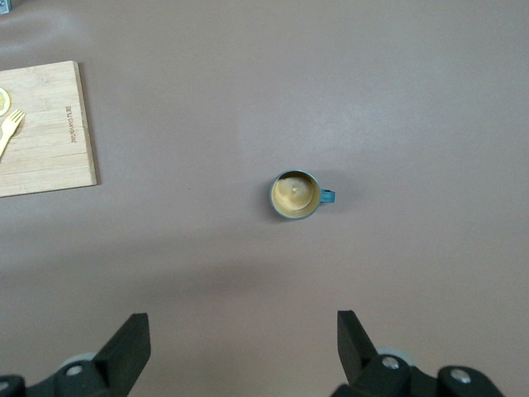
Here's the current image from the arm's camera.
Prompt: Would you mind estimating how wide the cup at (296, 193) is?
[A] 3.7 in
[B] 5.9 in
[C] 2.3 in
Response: A

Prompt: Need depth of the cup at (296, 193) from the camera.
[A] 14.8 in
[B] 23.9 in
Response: B

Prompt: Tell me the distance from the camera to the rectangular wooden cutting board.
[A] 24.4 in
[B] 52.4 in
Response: A

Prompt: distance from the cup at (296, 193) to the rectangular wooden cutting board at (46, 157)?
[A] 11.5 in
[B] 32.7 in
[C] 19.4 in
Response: C

